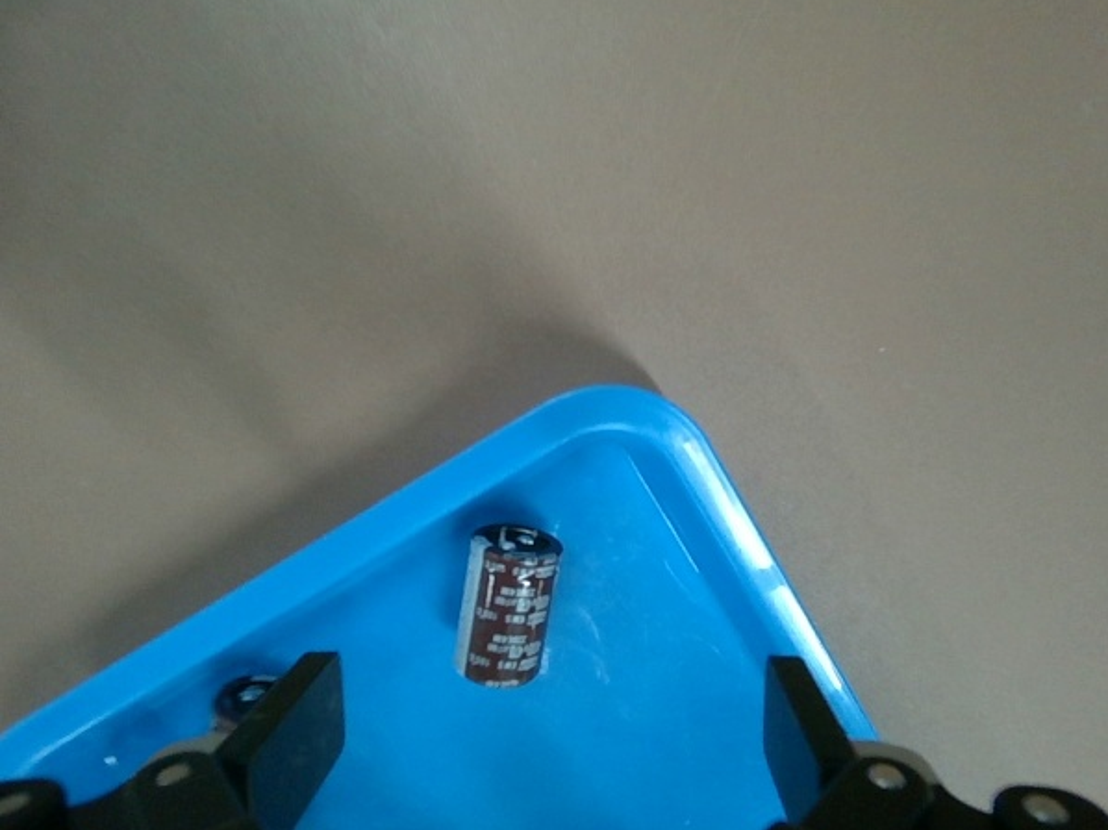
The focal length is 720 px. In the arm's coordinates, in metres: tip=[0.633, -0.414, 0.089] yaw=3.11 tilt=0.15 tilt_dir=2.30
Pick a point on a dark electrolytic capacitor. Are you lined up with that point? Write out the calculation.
Dark electrolytic capacitor: pixel (512, 558)
Going straight down, the gripper lands at: (545, 583)
Offset right in the image ≈ -0.010 m
Offset up in the image ≈ 0.009 m
Image right, in the arm's axes = (cos(yaw), sin(yaw)) = (cos(3.11), sin(3.11)) = (-1.000, 0.032)
Image up, in the arm's axes = (-sin(yaw), cos(yaw)) = (-0.032, -1.000)
Move = offset right * image right + offset up * image up = -0.010 * (-1.000, 0.032) + 0.009 * (-0.032, -1.000) = (0.010, -0.009) m
Goal = tip + move = (0.633, -0.414) + (0.010, -0.009) = (0.643, -0.423) m
Distance to move = sqrt(0.010^2 + (-0.009)^2) = 0.013 m
Lined up (within 0.02 m)? 0.013 < 0.02, so yes
